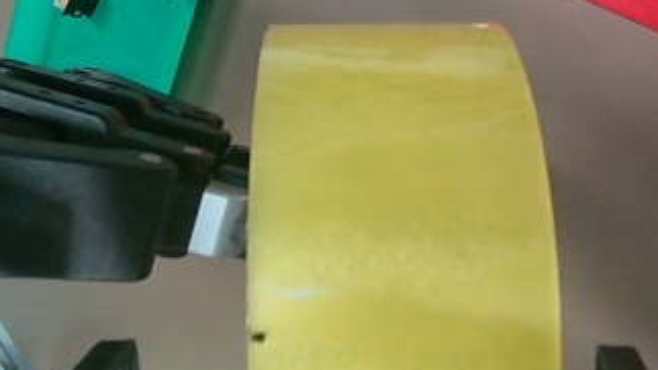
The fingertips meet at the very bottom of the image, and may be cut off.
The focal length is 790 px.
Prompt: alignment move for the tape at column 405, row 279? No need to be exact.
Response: right: 1 centimeter, then up: 3 centimeters

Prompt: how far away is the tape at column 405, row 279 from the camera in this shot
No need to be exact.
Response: 12 centimeters

